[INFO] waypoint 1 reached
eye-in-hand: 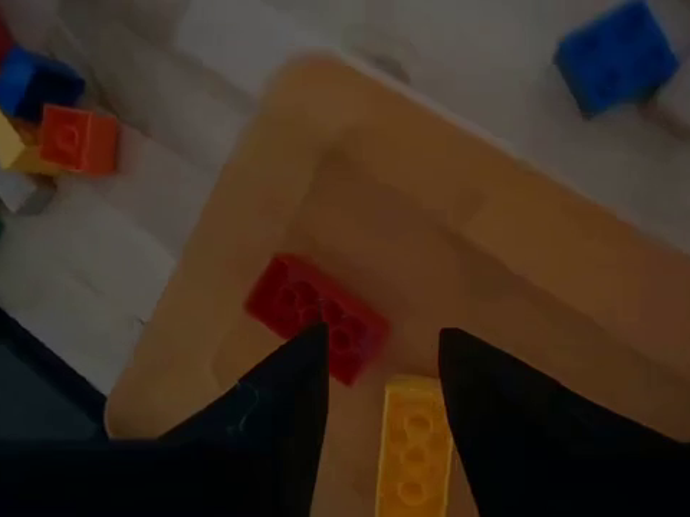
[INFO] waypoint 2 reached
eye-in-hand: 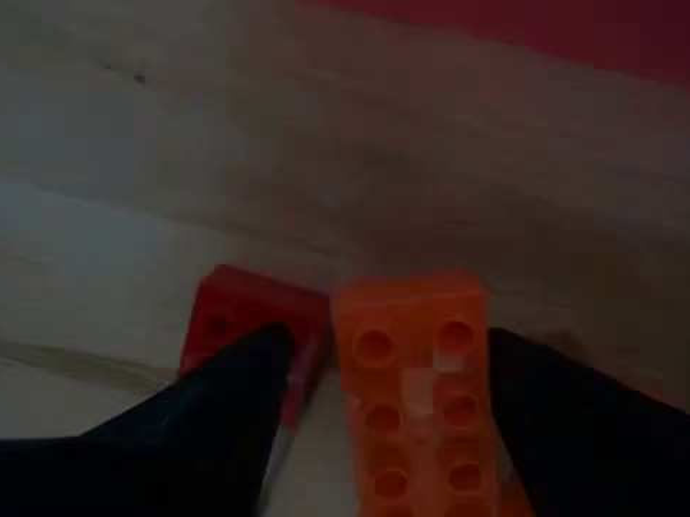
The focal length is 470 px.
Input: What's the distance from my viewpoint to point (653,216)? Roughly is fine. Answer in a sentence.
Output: It's roughly 5 inches from the lens.
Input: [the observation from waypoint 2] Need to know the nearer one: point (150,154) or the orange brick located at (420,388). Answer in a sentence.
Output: The closer one is the orange brick located at (420,388).
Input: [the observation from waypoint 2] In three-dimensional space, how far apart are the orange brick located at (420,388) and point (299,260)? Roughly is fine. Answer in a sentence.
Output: They're about 2 inches apart.
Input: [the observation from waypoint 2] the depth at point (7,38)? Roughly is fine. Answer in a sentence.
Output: It's roughly 5 inches from the lens.
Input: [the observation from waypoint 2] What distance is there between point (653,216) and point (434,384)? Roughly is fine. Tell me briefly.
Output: 3 inches or so.
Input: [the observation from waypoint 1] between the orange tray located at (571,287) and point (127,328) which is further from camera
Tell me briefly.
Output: point (127,328)
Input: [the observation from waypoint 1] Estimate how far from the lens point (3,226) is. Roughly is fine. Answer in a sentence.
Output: It's about 12 inches away.
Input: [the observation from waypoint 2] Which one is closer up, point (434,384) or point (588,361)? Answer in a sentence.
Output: Point (434,384) is nearer.
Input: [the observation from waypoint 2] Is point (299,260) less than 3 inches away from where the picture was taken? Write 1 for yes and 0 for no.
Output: 0
